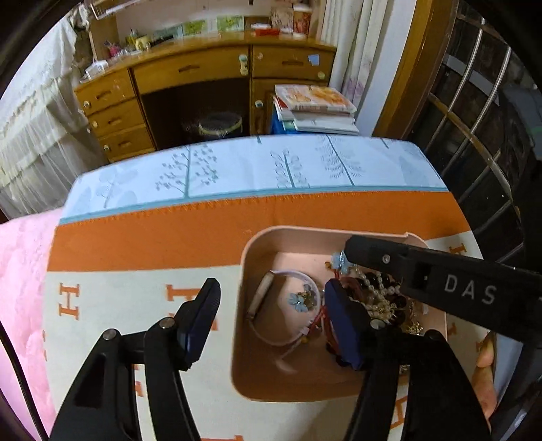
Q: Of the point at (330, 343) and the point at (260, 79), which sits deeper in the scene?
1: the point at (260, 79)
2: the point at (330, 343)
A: 1
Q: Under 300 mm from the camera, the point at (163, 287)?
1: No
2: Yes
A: 2
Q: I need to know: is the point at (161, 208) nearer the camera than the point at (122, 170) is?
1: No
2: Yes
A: 2
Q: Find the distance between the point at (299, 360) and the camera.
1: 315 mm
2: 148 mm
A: 2
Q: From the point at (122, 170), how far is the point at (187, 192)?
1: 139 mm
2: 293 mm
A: 1
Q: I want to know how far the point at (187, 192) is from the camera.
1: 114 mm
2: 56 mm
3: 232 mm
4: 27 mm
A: 3
